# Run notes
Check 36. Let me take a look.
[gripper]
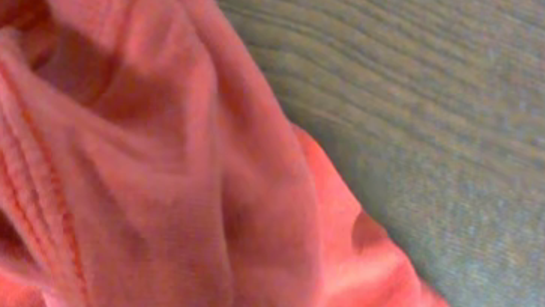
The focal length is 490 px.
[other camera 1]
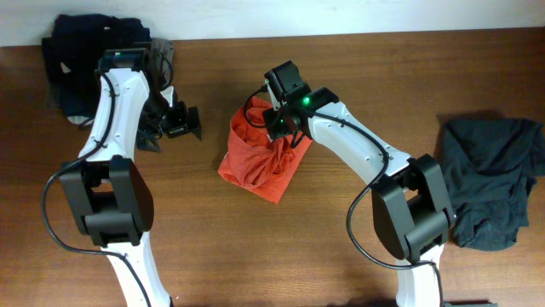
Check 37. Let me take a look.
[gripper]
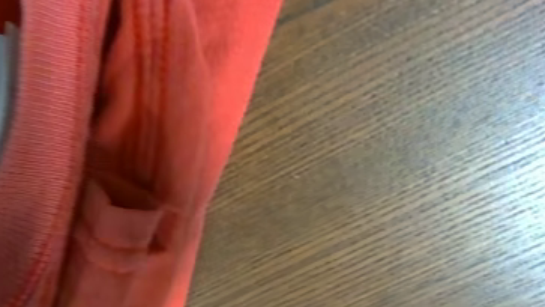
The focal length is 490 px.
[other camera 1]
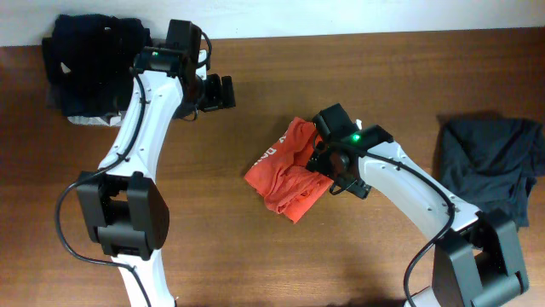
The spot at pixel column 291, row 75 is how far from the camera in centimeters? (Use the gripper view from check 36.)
17.7 centimeters, roughly.

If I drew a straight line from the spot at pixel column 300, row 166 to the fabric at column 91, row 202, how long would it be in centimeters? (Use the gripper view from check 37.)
Just about 8.0 centimeters.

